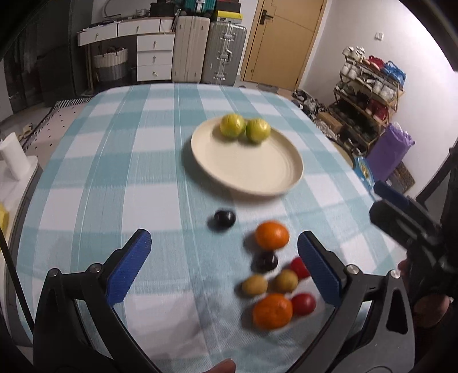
Exceeds 4.8 centimetres in width: the dark fruit near (225,218)?
no
How far from the camera would you say the plate near (269,167) is?
30.1 centimetres
how far the plate near (269,167) from the dark fruit near (225,218)
14.2 centimetres
camera to the dark fruit near (225,218) distance pls
20.2 centimetres
